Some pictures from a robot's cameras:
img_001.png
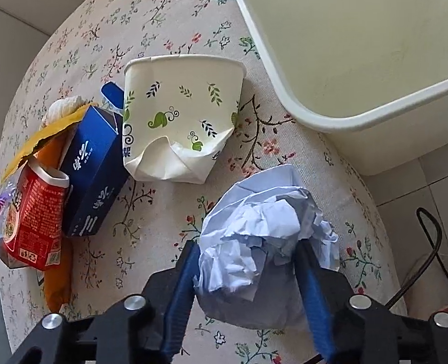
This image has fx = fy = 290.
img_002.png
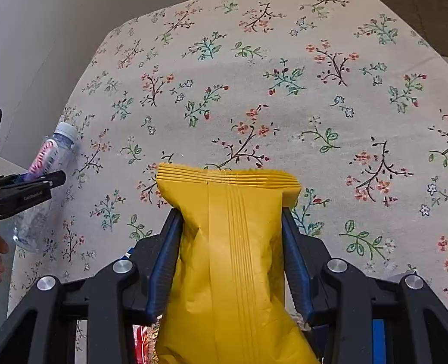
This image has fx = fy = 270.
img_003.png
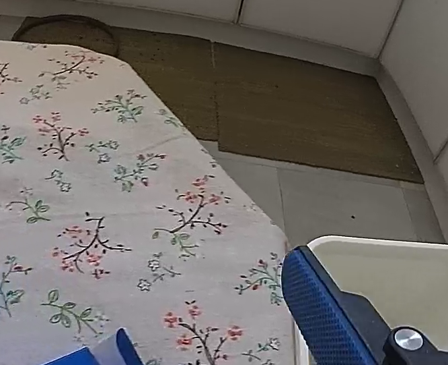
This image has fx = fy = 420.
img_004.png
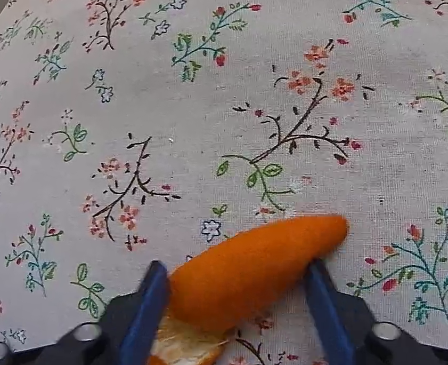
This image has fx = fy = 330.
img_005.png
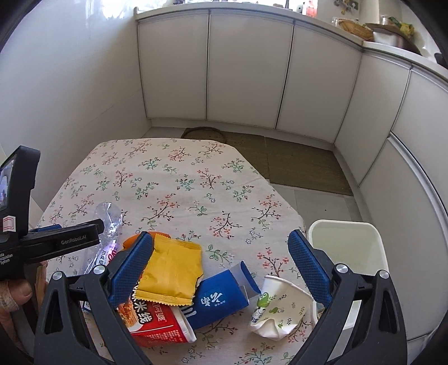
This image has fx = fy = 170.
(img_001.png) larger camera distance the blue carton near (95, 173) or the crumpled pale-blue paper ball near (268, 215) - the blue carton
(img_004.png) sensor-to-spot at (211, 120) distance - 15.3 cm
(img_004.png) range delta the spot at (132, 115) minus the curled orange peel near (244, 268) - 5.3 cm
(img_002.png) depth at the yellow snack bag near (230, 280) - 9.1 cm
